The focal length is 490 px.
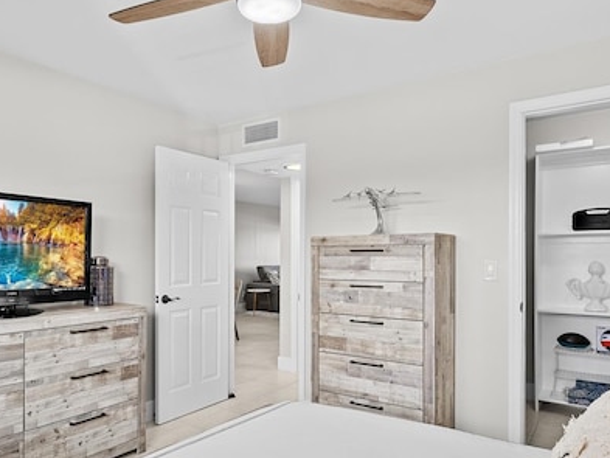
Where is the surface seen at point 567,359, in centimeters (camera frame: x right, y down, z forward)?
(221, 111, 421)

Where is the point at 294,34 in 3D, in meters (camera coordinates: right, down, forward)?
(-0.07, -1.11, 2.93)

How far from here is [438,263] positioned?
3.07 m

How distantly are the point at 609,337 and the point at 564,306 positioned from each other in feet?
1.26

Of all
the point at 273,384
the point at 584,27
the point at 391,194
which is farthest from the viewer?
the point at 273,384

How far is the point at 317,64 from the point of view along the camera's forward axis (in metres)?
3.32

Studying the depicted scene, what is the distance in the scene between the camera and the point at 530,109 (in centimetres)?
318

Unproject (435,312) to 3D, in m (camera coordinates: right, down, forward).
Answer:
(0.79, 0.52, 3.02)

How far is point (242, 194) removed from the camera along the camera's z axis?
9717 millimetres

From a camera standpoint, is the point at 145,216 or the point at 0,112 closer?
the point at 0,112

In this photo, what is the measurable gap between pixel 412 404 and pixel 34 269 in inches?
95.3

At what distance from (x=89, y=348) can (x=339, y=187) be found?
2144mm

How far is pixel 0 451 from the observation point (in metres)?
2.32

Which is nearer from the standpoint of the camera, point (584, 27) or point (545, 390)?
point (584, 27)

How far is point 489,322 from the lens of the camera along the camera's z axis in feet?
10.5

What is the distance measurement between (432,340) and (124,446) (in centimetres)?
202

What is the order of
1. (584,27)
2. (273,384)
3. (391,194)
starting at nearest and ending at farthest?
(584,27)
(391,194)
(273,384)

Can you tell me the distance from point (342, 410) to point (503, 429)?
165cm

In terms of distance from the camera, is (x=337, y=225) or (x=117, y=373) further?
(x=337, y=225)

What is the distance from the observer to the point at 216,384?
4.10 meters

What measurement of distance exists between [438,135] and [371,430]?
7.62 feet

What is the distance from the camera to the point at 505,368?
3107 mm

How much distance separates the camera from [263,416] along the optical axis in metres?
1.85
